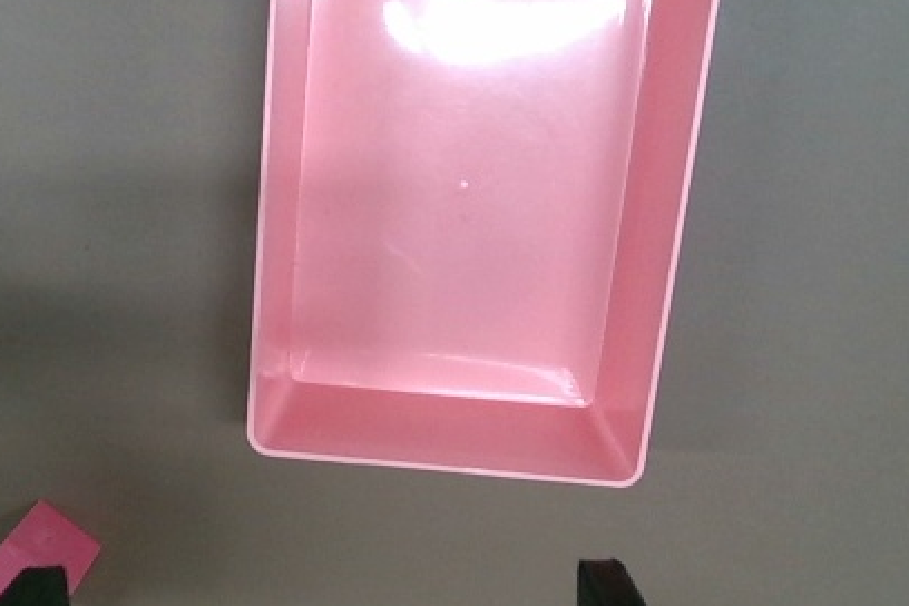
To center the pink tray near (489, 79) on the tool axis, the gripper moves 8.5 centimetres right and 13.1 centimetres up.
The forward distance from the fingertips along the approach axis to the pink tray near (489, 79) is 42.2 centimetres.
